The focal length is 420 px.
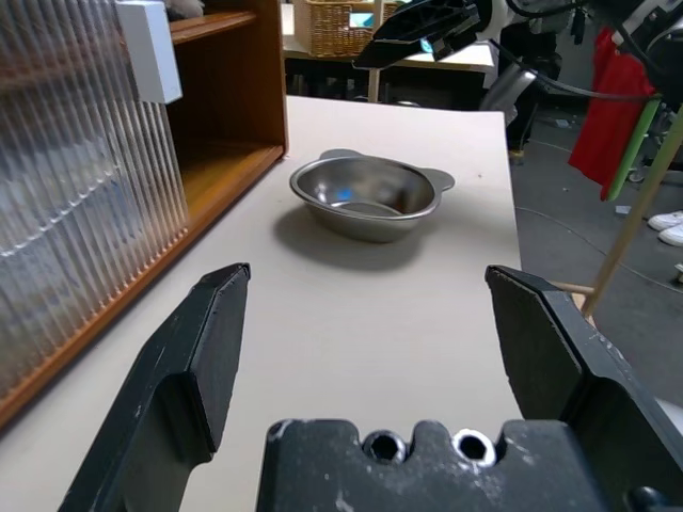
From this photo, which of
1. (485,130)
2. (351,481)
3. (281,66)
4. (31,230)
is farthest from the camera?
(485,130)

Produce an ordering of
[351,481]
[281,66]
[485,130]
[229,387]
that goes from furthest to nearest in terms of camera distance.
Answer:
[485,130] → [281,66] → [229,387] → [351,481]

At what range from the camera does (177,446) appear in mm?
72

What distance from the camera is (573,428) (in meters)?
0.075

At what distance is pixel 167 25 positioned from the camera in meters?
0.263

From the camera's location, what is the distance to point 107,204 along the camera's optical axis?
0.268 m

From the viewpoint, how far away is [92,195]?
0.842 feet

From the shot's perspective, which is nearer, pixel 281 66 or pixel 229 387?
pixel 229 387

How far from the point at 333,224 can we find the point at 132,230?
0.165 m

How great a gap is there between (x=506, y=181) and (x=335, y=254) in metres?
0.249

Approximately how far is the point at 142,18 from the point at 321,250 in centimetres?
21.0

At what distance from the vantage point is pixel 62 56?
0.729ft

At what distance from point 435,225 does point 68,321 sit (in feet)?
1.007

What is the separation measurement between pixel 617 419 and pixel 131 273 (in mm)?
305

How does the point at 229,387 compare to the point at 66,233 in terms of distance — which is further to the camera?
the point at 66,233

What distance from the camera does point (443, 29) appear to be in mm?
341

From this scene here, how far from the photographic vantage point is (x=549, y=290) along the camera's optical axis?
87 mm

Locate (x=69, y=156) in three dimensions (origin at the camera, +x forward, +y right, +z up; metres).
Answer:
(0.237, -0.156, 0.058)

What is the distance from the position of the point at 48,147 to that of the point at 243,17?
9.18 inches

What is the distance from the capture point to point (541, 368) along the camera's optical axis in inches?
3.24

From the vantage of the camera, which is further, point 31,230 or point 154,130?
point 154,130

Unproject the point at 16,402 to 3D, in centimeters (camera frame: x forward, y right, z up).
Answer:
(22.8, -18.0, -8.1)

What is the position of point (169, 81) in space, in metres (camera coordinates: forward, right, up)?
(0.277, -0.115, 0.117)
